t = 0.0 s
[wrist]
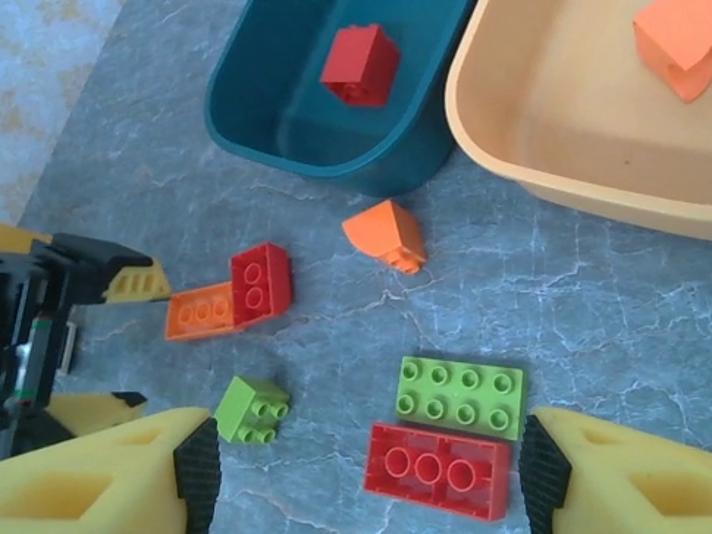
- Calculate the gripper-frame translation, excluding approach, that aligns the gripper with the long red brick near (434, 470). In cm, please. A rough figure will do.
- Needs 3 cm to the right and 15 cm down to point at the long red brick near (434, 470).
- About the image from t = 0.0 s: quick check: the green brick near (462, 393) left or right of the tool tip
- Right, judging by the image.
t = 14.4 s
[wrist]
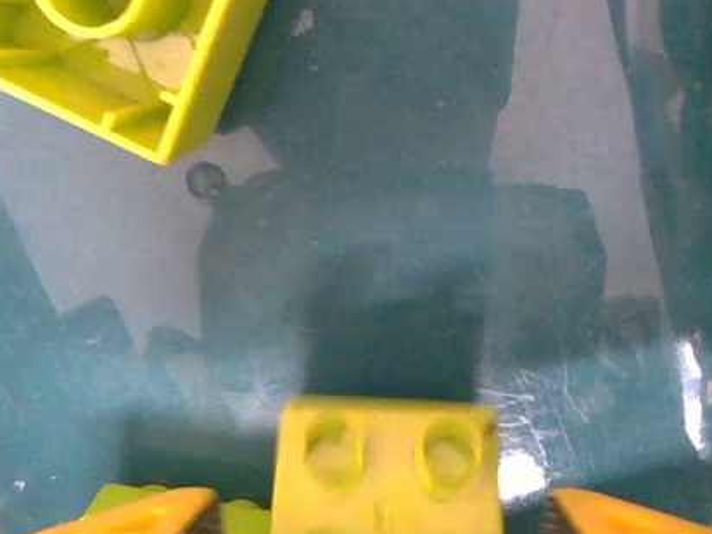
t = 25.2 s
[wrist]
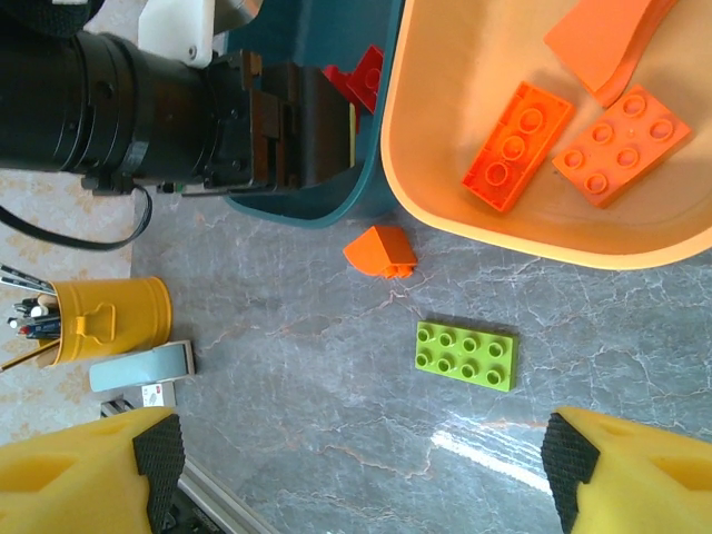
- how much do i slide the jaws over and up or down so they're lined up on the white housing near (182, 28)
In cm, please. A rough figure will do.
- Shift 8 cm to the left and 8 cm up.
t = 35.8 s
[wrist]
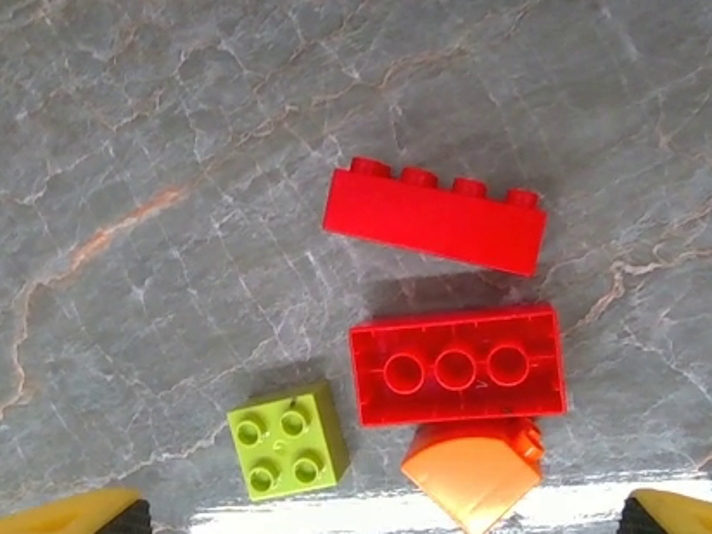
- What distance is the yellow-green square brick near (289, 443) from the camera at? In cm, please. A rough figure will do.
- I'd say 22 cm.
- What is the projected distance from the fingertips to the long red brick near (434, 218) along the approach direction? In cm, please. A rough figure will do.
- 11 cm in the pointing direction.
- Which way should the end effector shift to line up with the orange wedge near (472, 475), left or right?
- The answer is right.
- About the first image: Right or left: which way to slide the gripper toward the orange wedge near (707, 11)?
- Going by the photo, right.
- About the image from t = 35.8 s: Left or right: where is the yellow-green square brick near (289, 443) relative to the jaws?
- Going by the photo, left.
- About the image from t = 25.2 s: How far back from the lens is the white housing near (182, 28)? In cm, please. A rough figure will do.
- 20 cm, roughly.
